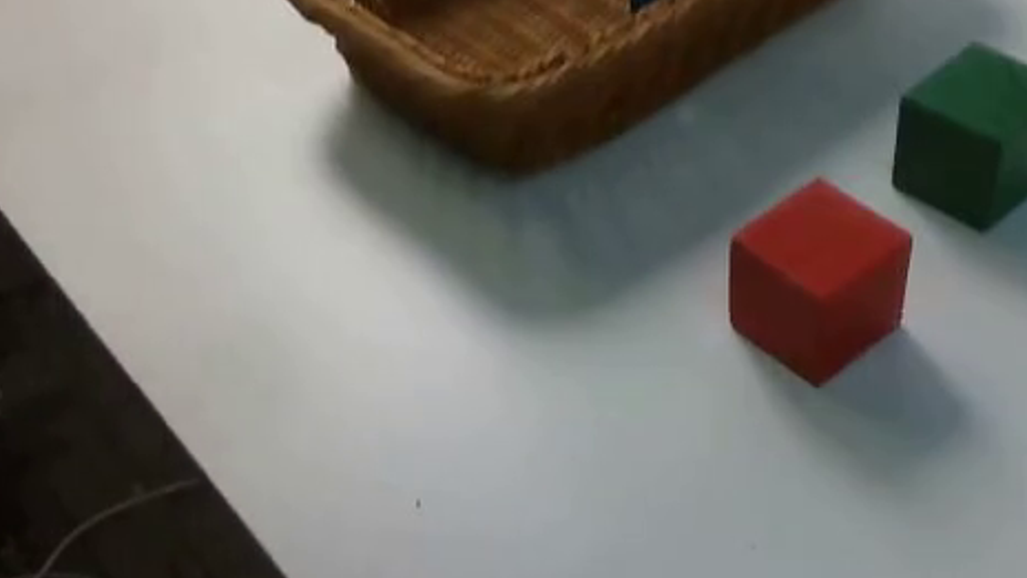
- Jaw opening for the red cube @ [820, 264], in cm?
- Approximately 7.4 centimetres.
- What's the depth to the green cube @ [981, 125], in cm?
- Approximately 54.4 centimetres.
- Compute the depth of the red cube @ [820, 264] in camera coordinates. Answer in cm.
- Approximately 49.8 centimetres.
